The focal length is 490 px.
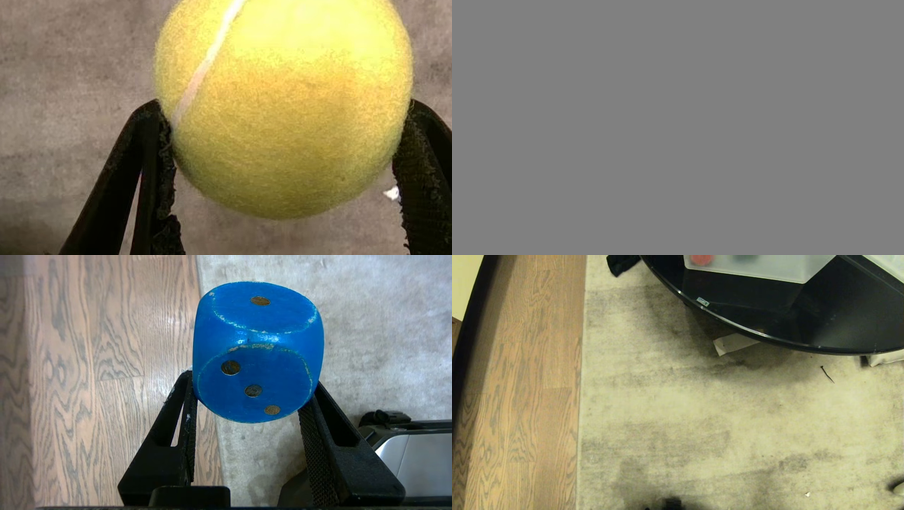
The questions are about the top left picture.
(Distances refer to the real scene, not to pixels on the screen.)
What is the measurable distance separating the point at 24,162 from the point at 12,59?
0.116 meters

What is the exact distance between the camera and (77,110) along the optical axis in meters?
0.560

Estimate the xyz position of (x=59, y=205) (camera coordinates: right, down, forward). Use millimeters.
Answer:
(-186, 86, 561)

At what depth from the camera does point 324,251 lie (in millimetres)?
552

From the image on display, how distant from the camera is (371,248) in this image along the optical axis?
55.0 centimetres

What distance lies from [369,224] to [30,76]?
1.360 ft

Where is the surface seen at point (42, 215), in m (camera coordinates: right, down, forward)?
(-0.206, 0.098, 0.561)

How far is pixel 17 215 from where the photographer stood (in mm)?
562

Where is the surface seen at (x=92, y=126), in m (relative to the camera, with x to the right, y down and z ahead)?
(-0.149, -0.002, 0.560)

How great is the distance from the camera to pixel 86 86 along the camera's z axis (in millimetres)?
560

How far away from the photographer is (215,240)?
1.823 feet

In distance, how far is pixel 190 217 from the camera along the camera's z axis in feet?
1.826

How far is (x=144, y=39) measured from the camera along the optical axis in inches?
21.97

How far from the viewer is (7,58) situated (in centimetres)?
56.2

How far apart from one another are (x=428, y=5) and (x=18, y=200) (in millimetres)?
508
